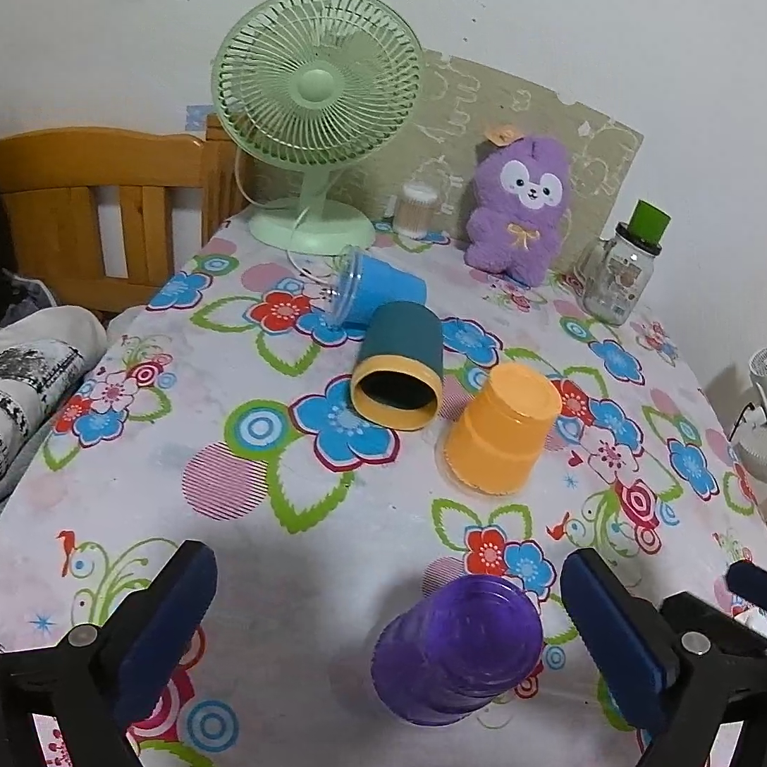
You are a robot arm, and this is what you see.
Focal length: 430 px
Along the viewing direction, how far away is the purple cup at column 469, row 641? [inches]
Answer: 5.9 in
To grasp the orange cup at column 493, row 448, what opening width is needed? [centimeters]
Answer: 5.8 cm
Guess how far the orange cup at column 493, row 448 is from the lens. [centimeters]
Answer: 27.4 cm
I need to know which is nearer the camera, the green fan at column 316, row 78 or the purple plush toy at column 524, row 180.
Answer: the green fan
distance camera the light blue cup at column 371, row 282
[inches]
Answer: 14.3 in
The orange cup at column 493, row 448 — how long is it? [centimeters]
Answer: 9.0 cm
